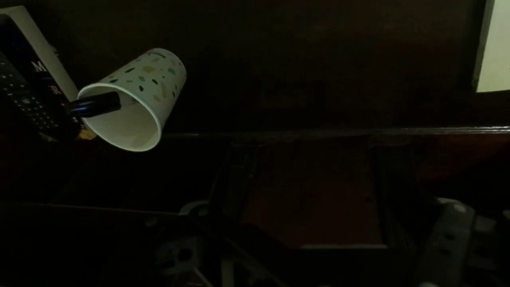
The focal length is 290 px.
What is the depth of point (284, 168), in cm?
39.1
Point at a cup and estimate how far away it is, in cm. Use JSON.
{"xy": [148, 82], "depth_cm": 30.6}
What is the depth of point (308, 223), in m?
0.322
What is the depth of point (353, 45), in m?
0.313
